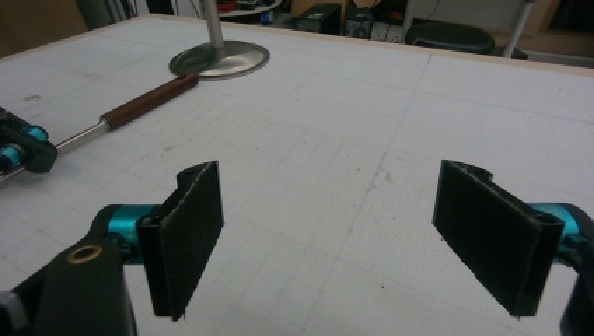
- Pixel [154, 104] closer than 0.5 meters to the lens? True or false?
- true
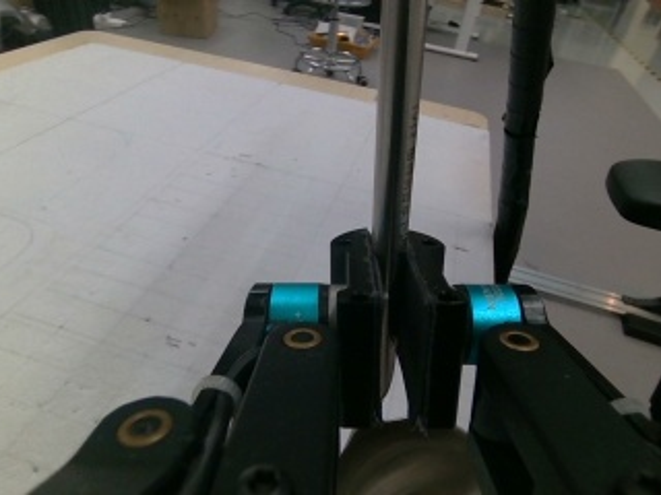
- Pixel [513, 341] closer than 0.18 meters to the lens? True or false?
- true
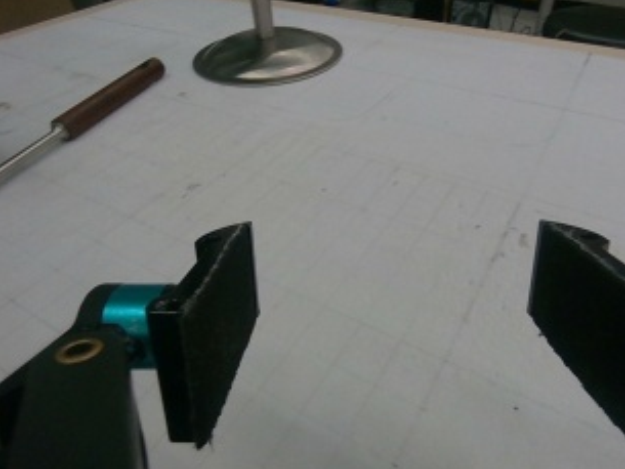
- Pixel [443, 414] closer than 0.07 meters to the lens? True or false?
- false
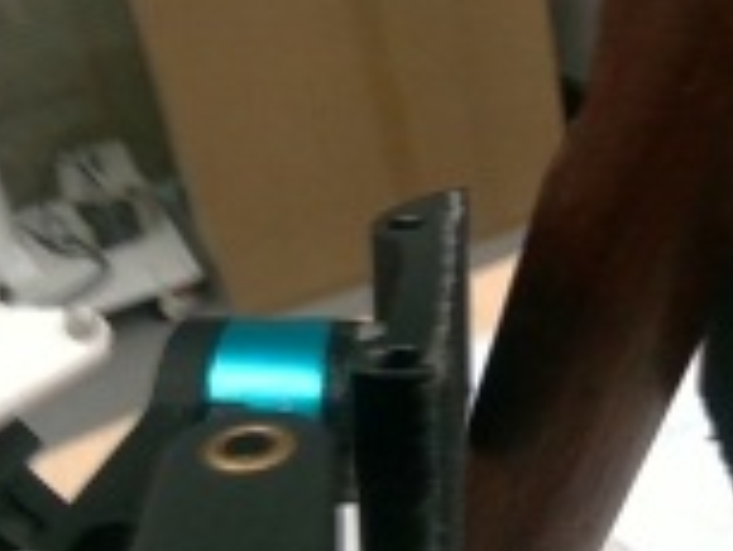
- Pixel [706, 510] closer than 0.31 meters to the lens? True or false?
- false
